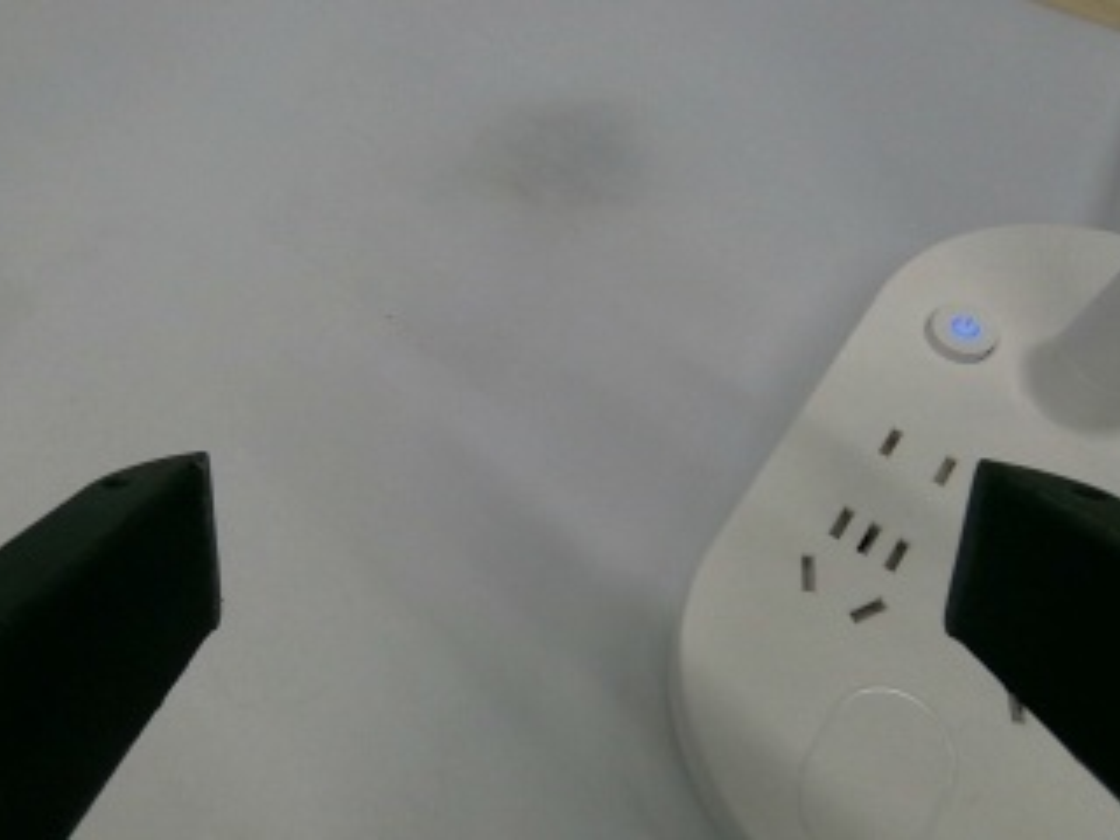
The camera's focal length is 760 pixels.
Query: the small round button near column 960, row 327 how wide
(Unit: m) Answer in a sentence.
Result: The breadth of the small round button near column 960, row 327 is about 0.016m.
